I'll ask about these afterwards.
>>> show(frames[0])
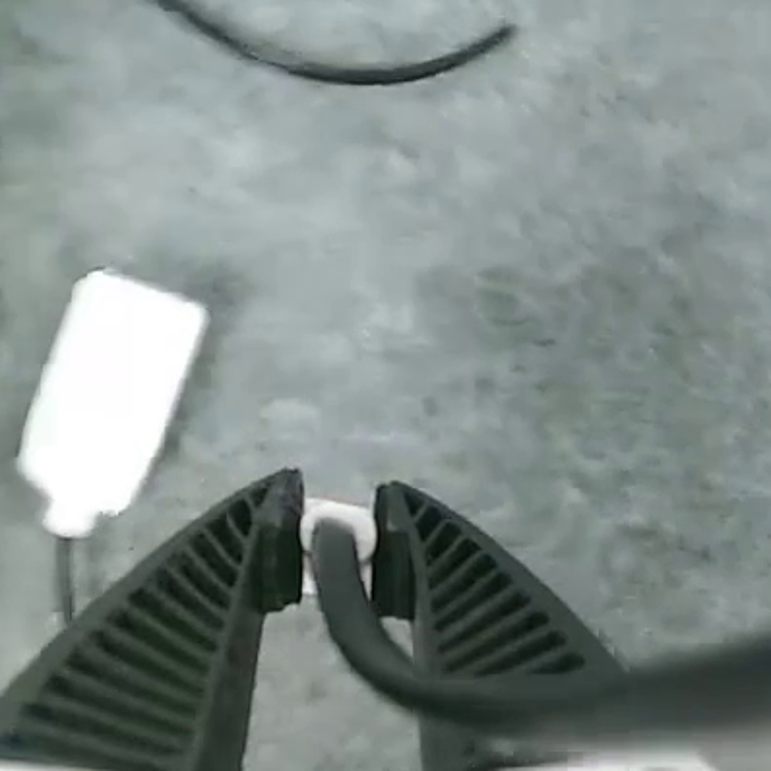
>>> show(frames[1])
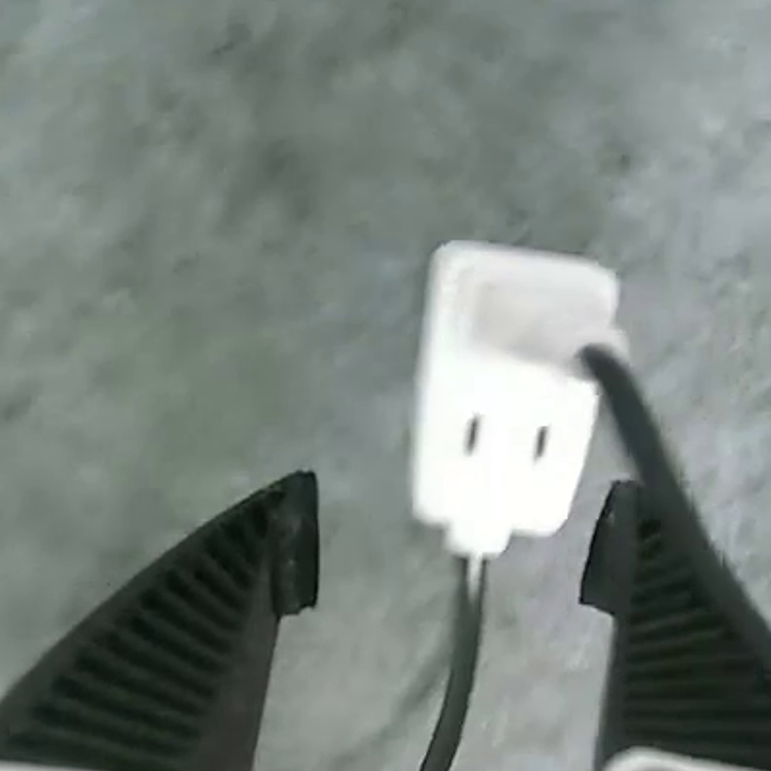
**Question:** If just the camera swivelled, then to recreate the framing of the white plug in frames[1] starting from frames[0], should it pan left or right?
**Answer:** Left.

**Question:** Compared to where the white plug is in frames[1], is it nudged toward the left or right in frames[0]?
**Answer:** Left.

